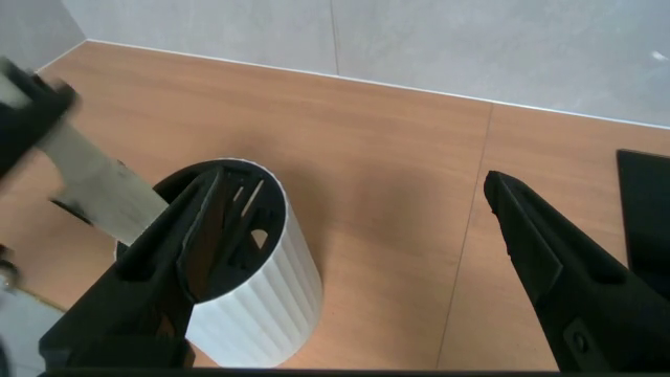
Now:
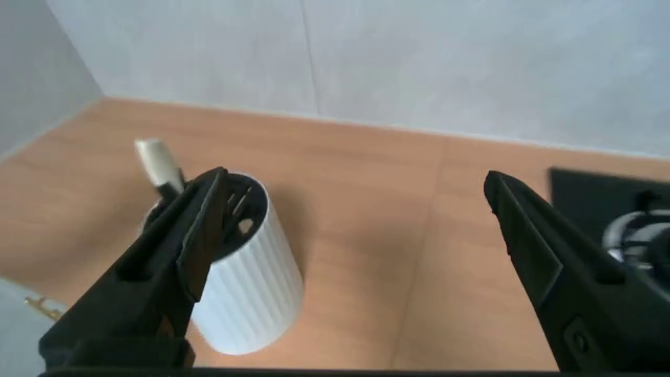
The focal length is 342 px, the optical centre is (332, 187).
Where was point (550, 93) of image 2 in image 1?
[632, 57]
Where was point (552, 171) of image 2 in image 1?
[619, 154]
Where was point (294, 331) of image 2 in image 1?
[312, 345]
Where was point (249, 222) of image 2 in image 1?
[264, 233]
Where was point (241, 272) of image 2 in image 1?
[255, 299]
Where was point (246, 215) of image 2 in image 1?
[259, 223]
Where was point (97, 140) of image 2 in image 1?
[81, 96]
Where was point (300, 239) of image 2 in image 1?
[318, 227]
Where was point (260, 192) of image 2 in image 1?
[275, 190]
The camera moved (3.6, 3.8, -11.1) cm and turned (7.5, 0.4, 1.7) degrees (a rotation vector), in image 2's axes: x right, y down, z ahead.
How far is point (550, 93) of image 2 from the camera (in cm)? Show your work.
In image 1: (632, 57)
Lens distortion: small
Without the rotation = (632, 57) rotated by (-7.5, -0.4, -1.7) degrees = (613, 98)
Shift in x = 613 - 550 = 63 px
Pixels from centre = 613 - 332 = 281 px
Depth = (focal length × move right - pixels from centre × move ahead) / shift = (342 × 3.6 - 281 × (-11.1)) / 63 = (1231.2 - (-3119.1)) / 63 = 4350.3 / 63 = 69.1 cm
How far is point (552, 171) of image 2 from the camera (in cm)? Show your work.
In image 1: (619, 154)
Lens distortion: small
Without the rotation = (619, 154) rotated by (-7.5, -0.4, -1.7) degrees = (613, 191)
Shift in x = 613 - 552 = 61 px
Pixels from centre = 613 - 332 = 281 px
Depth = (focal length × move right - pixels from centre × move ahead) / shift = (342 × 3.6 - 281 × (-11.1)) / 61 = (1231.2 - (-3119.1)) / 61 = 4350.3 / 61 = 71.3 cm
